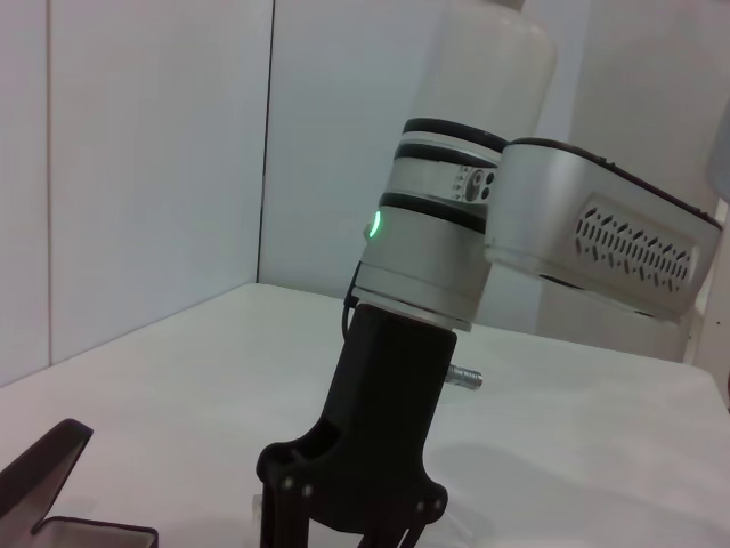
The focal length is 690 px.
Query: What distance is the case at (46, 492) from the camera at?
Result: 0.327 m.
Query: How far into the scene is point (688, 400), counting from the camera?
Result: 0.702 m.
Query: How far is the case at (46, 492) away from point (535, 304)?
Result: 0.678 m.
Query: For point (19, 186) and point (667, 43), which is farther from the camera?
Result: Point (667, 43).
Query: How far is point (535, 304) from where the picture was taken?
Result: 0.889 m.
